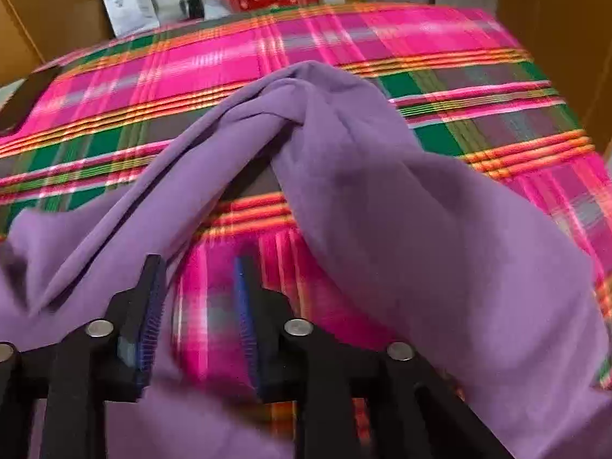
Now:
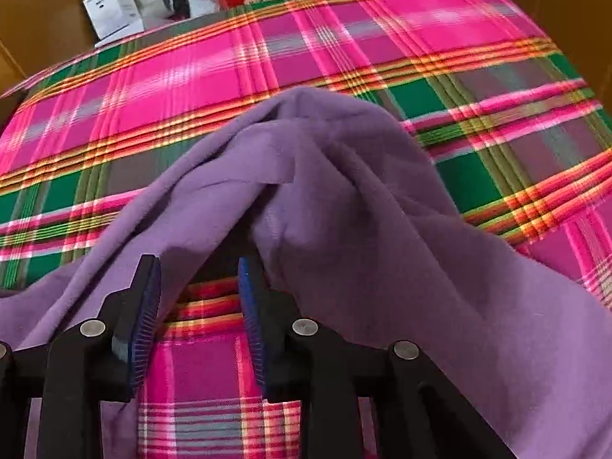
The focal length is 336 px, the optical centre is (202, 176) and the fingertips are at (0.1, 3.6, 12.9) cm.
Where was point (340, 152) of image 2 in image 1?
[340, 109]
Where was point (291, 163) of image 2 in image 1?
[304, 109]
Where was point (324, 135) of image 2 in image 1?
[328, 97]
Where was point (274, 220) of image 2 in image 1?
[289, 155]
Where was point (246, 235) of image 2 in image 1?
[268, 162]
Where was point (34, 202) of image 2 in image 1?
[76, 150]
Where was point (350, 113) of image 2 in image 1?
[348, 85]
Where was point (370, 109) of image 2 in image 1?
[364, 84]
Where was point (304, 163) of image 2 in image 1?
[313, 110]
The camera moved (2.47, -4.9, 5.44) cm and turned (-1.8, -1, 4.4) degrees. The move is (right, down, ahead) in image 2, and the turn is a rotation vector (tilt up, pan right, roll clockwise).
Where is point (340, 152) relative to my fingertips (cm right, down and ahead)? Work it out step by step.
In image 1: (340, 109)
Lens distortion: too large to triangulate
Depth ≈ 14.5 cm
Right of the camera ≈ 6.4 cm
Down from the camera ≈ -1.1 cm
From the fingertips = (right, down, depth) - fingertips = (6.4, -1.1, 14.5) - (0.1, 3.6, 12.9) = (6.3, -4.7, 1.6) cm
Between the fingers? no
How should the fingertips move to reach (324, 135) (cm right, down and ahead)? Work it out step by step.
In image 1: (328, 97)
Lens distortion: too large to triangulate
Depth ≈ 14.9 cm
Right of the camera ≈ 5.7 cm
Down from the camera ≈ -1.9 cm
From the fingertips = (right, down, depth) - fingertips = (5.7, -1.9, 14.9) - (0.1, 3.6, 12.9) = (5.6, -5.5, 2.0) cm
Between the fingers? no
